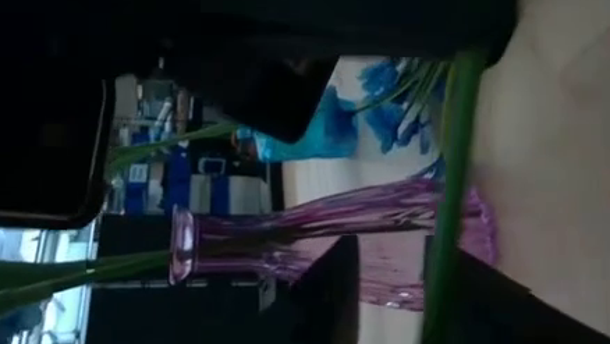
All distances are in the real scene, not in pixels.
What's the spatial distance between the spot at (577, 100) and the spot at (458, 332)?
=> It comes to 13 cm.
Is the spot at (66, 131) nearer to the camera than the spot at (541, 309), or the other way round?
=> It looks like the spot at (541, 309) is nearer.
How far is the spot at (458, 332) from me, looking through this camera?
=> The spot at (458, 332) sits about 8 cm away.
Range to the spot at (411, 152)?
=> The depth is 30 cm.
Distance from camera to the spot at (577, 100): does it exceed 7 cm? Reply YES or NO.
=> YES
